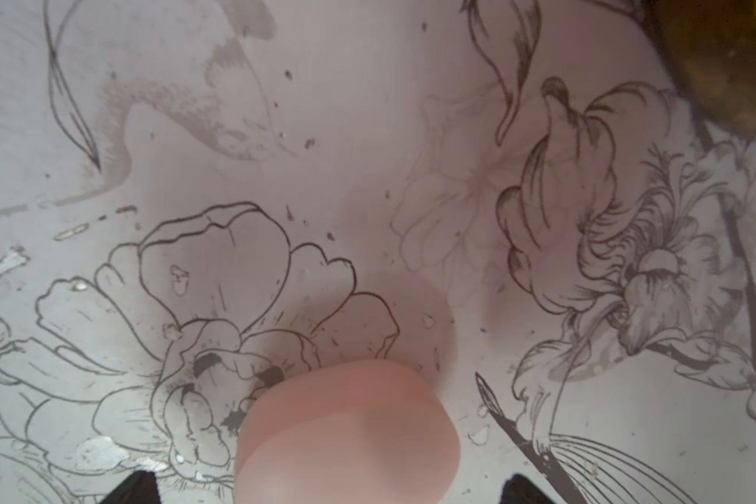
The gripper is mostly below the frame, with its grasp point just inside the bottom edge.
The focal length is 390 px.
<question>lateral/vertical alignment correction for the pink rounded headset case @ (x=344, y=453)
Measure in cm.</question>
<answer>Right: 0.3 centimeters / up: 0.7 centimeters.</answer>
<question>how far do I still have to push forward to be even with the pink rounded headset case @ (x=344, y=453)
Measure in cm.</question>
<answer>0.5 centimeters.</answer>
